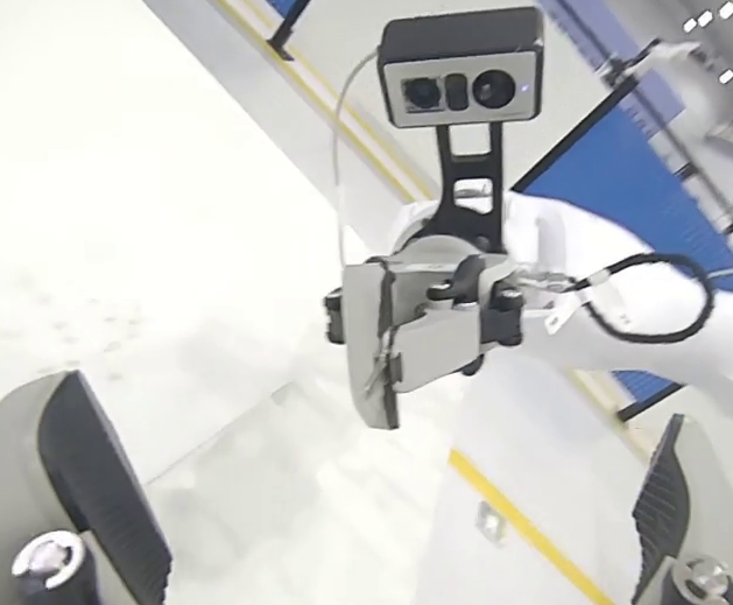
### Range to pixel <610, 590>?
about 218.9 cm

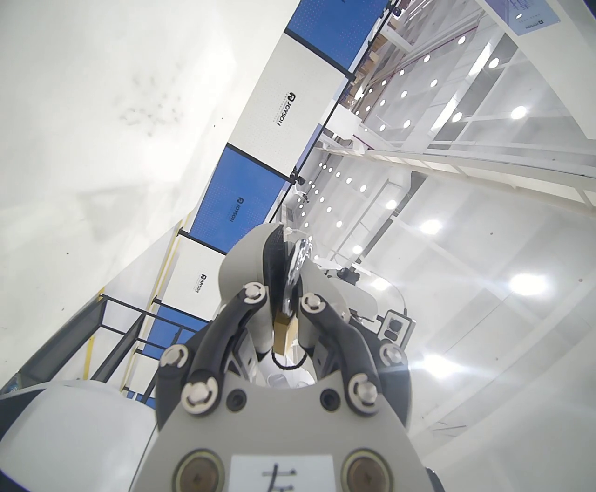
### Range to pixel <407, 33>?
about 1101.7 cm

